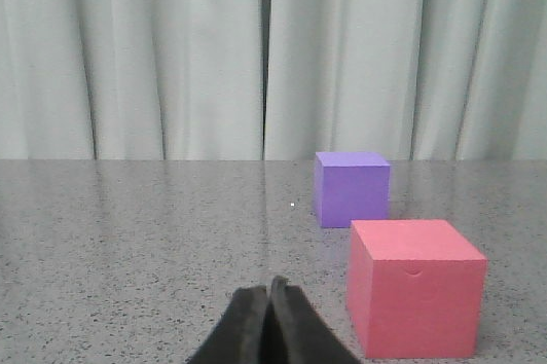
* **the pink cube @ (415, 277) measured width:** 8.0 cm
* **the purple cube @ (352, 180) observed depth:** 45.9 cm
